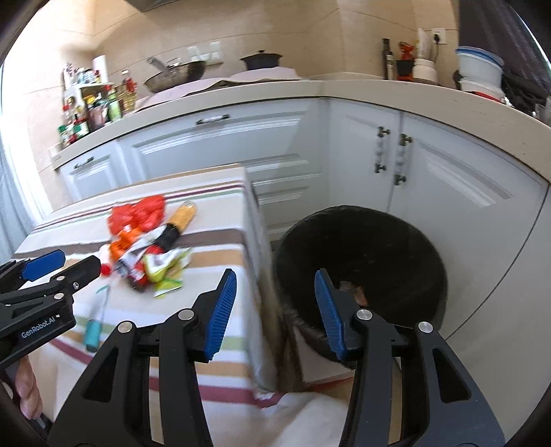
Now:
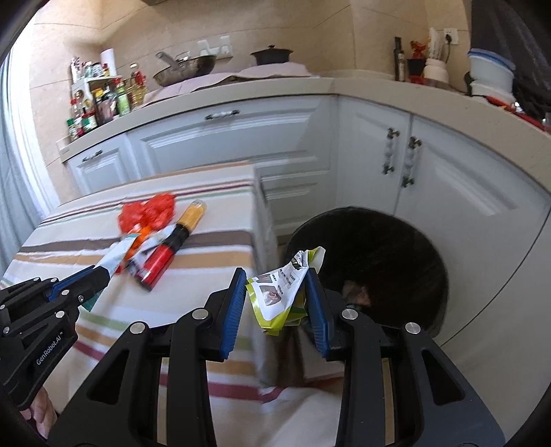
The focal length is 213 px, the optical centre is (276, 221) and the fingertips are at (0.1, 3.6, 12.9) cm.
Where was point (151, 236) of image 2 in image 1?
[141, 237]
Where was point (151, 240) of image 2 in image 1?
[141, 241]
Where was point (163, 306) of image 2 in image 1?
[152, 307]
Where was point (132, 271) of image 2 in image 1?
[123, 273]
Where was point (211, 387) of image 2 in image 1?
[204, 390]
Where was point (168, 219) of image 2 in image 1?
[159, 221]
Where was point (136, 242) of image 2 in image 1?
[126, 243]
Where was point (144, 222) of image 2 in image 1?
[134, 223]
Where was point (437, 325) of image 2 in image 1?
[436, 323]
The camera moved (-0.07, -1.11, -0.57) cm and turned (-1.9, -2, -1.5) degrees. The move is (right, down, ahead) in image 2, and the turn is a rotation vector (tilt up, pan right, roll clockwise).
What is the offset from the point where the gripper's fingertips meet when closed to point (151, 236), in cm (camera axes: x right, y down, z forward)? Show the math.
In image 1: (141, 237)
Lens distortion: significant, but it mostly cancels in the depth
With the camera's turn undone = (141, 237) rotated by (1.9, 2, 1.5) degrees = (151, 226)
Parallax in y = 226 − 236 = -10 px
Pixels from centre = 226 − 221 = 5 px
Depth = (focal length × move down − pixels from centre × move ahead) ÷ parallax = (213 × (-1.11) − 5 × (-0.57)) ÷ (-10) = (-236.43 − (-2.85)) ÷ (-10) = -233.58 ÷ (-10) = 23.4 cm
Right of the camera ≈ -15.7 cm
Down from the camera ≈ 1.8 cm
Offset = (right, down, depth) − fingertips = (-15.7, 1.8, 23.4) − (0.1, 3.6, 12.9) = (-15.8, -1.8, 10.5) cm
Between the fingers? no
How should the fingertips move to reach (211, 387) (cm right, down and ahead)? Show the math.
In image 1: (204, 390)
Lens distortion: too large to triangulate
Depth ≈ 11.6 cm
Right of the camera ≈ -4.8 cm
Down from the camera ≈ 12.2 cm
Offset = (right, down, depth) − fingertips = (-4.8, 12.2, 11.6) − (0.1, 3.6, 12.9) = (-4.9, 8.6, -1.3) cm
Between the fingers? no
